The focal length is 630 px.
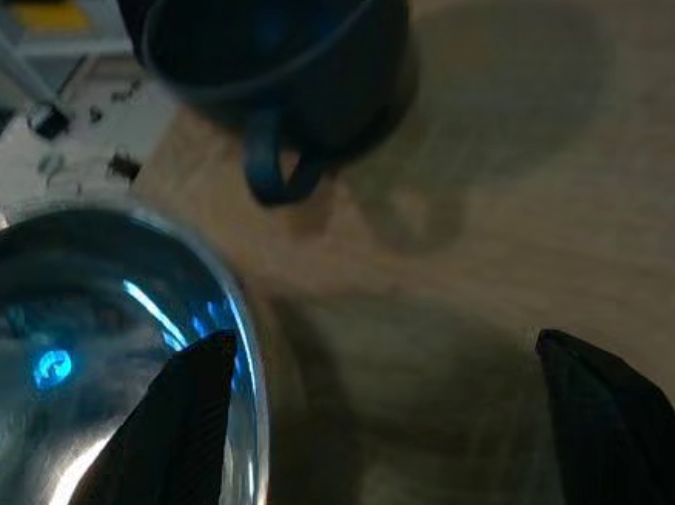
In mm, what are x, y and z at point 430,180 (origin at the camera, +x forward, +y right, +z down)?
(202, 30, -23)

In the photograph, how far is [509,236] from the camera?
182 millimetres

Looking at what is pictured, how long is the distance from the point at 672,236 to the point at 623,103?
0.162 feet

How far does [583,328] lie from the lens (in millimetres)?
161

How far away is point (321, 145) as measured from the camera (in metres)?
0.214

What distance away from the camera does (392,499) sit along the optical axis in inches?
6.10

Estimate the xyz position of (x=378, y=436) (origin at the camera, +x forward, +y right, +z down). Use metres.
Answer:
(0.165, 0.011, 0.049)

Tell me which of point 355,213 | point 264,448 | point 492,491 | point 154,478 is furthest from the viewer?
point 355,213

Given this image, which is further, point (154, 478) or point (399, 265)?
point (399, 265)

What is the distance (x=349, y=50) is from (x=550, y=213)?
7.5 cm

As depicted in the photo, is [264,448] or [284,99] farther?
[284,99]

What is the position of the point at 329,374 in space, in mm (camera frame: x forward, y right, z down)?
(179, -2, 35)

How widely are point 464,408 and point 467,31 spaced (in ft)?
0.469

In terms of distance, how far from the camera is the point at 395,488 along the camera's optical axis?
0.512ft

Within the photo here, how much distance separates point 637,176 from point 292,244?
4.17 inches

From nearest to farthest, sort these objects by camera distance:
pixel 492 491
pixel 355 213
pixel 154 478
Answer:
pixel 154 478 → pixel 492 491 → pixel 355 213

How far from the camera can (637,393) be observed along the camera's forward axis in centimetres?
8.0

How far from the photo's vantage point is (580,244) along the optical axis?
0.173 meters

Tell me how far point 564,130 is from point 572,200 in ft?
0.087

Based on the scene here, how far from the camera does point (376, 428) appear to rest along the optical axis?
0.545 feet

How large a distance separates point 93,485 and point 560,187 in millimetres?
157

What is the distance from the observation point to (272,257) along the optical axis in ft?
0.686

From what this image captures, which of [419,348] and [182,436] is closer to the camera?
[182,436]
